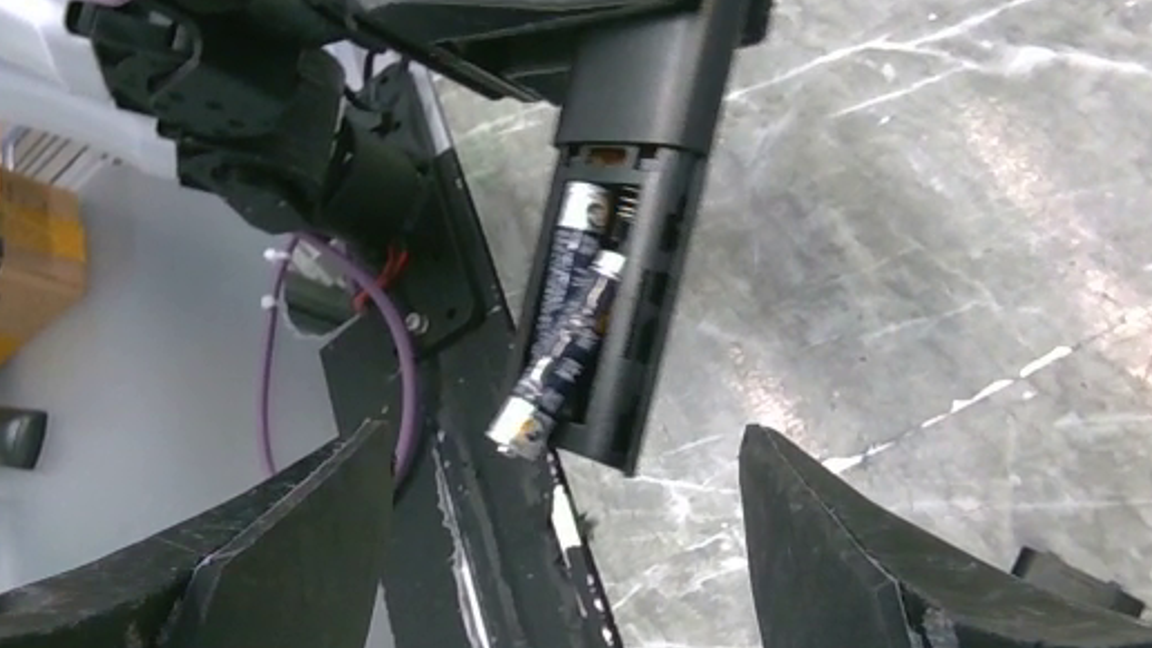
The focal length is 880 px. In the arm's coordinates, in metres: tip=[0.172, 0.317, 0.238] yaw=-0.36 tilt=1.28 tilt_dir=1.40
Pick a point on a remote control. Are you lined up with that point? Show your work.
Remote control: pixel (650, 141)
Where the gripper would land if lowered straight down: (606, 460)
Offset right in the picture ≈ 0.017 m
Offset up in the picture ≈ 0.055 m
Picture right, in the arm's axes = (cos(yaw), sin(yaw)) = (cos(-0.36), sin(-0.36)) = (0.936, -0.352)
Picture up, in the arm's axes = (-sin(yaw), cos(yaw)) = (0.352, 0.936)
Move = offset right · picture right + offset up · picture up = 0.017 · (0.936, -0.352) + 0.055 · (0.352, 0.936) = (0.035, 0.045) m
Goal = tip + move = (0.172, 0.317) + (0.035, 0.045) = (0.207, 0.362) m
Length of the move = √(0.035² + 0.045²) = 0.057 m
Lined up (within 0.02 m)? 0.057 ≥ 0.02, so no
